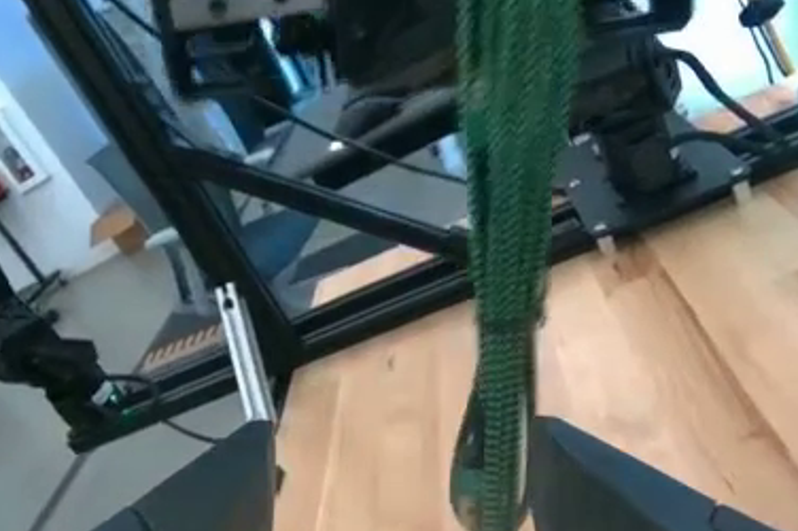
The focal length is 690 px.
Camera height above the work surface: 298 mm.
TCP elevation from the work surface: 231 mm.
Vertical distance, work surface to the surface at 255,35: 287 mm.
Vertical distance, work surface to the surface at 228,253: 126 mm.
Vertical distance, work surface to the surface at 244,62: 281 mm.
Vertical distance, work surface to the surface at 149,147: 238 mm.
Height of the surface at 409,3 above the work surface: 275 mm.
